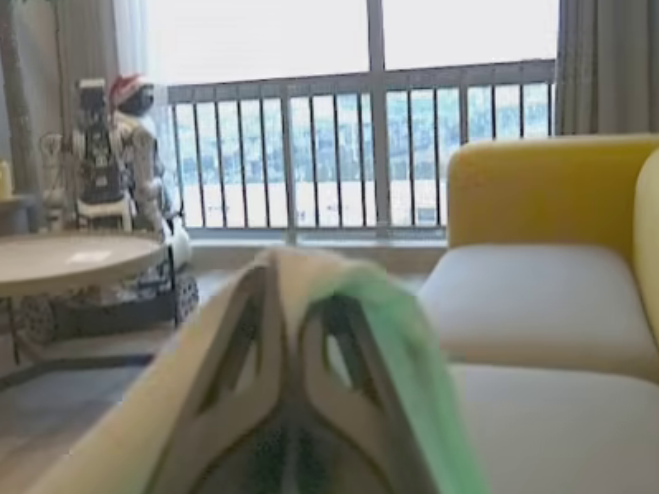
Query: What's the distance from my viewpoint to the spot at pixel [28, 61]?
Result: 338cm
Query: Please tell me the depth of the spot at pixel [308, 71] as seen from the camera.
Result: 367cm
Query: nearer the camera? the spot at pixel [393, 207] or the spot at pixel [111, 200]
Result: the spot at pixel [111, 200]
